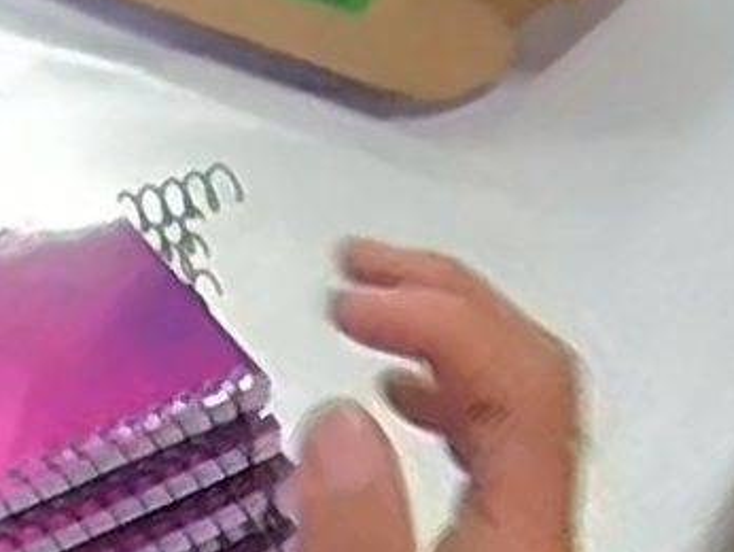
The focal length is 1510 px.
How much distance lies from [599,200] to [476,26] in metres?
0.100

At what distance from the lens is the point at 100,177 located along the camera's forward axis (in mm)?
651

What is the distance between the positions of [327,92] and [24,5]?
202 mm

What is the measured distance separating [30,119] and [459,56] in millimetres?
204

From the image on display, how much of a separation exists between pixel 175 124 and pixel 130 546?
388 millimetres

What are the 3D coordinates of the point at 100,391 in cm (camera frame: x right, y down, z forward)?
(-5.5, 2.4, 30.9)

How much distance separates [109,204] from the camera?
633mm

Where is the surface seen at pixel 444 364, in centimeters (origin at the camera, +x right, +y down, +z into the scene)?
(1.4, 1.6, 28.0)

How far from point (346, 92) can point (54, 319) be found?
37.3cm

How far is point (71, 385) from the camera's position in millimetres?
310

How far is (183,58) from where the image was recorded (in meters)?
0.727

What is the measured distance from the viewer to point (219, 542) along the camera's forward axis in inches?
12.46

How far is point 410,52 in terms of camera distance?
2.310 feet

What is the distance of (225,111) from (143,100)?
0.152 ft

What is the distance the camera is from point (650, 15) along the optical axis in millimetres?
742

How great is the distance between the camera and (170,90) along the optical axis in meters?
0.702

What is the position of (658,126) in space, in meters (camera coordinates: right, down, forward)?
(0.139, -0.072, 0.742)

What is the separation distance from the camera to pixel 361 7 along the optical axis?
27.12 inches
